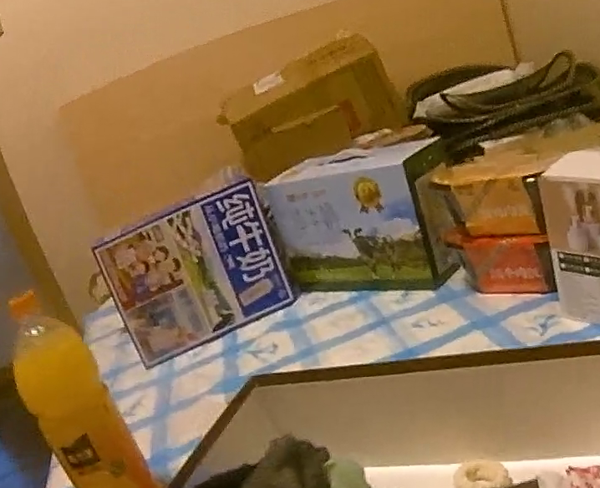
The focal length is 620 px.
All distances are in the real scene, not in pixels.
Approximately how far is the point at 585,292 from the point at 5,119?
65.25 inches

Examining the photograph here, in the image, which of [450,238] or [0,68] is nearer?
[450,238]

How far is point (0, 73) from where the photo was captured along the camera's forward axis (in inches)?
65.75

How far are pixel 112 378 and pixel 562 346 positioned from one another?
2.636 feet

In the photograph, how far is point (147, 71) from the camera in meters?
1.69

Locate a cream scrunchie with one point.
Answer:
[482, 473]

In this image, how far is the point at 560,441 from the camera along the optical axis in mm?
468

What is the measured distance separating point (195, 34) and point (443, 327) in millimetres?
1287

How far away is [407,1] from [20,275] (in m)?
2.15

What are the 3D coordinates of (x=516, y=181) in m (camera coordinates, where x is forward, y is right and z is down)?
(0.738, 0.262, -0.083)

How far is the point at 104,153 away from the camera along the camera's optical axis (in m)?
1.71

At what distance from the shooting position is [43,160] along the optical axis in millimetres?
1745

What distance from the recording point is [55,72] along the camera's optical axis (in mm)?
1694

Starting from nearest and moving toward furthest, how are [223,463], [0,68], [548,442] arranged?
[548,442] → [223,463] → [0,68]

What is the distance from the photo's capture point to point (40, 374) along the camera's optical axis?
1.862ft

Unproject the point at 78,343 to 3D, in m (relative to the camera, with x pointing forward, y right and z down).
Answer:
(0.596, -0.224, 0.089)

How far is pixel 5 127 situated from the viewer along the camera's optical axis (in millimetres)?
1705

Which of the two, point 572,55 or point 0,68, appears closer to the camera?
point 572,55

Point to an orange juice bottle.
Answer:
(83, 413)
